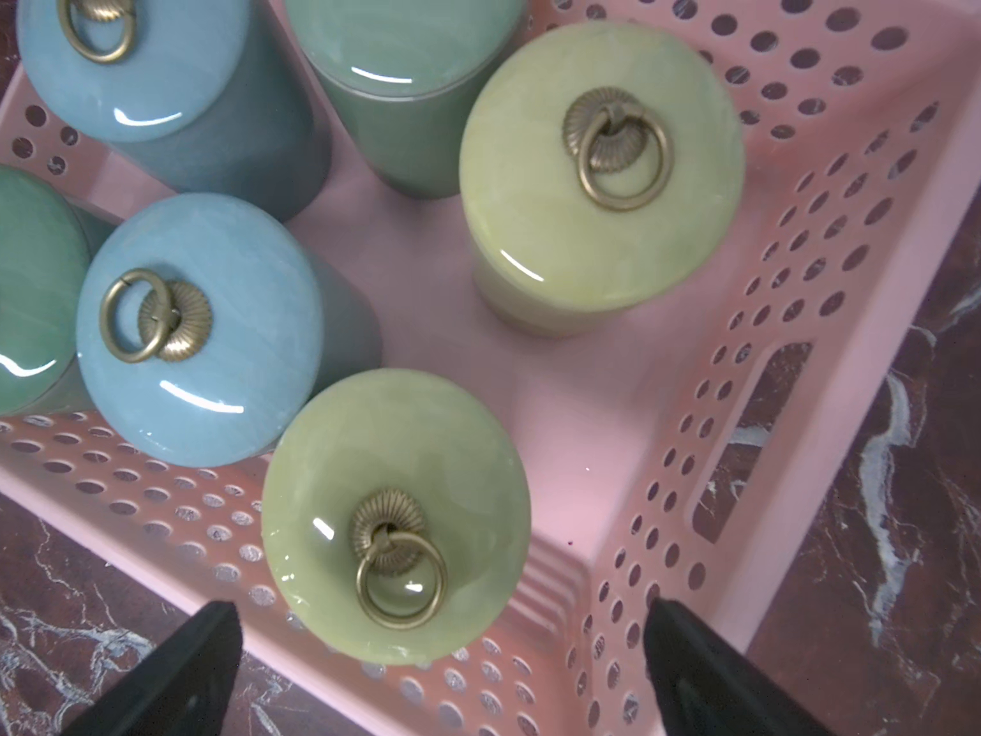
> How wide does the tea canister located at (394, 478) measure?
That'd be about 7.8 centimeters.
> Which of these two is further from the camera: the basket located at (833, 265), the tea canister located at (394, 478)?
Farther: the basket
